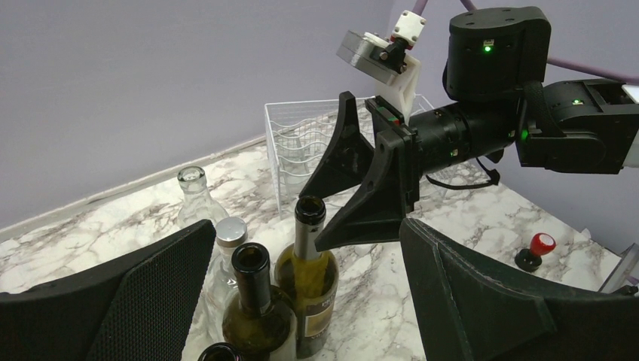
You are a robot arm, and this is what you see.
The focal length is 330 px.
Please indicate whether the gripper jaws are to the right or left of the silver cap at column 231, row 229 in the image.
Right.
Is rightward gripper motion going to take it toward the bottle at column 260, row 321? (yes/no)
No.
Using the bottle as the origin, is the silver cap at column 231, row 229 up or down along the image's vertical axis?
Up.
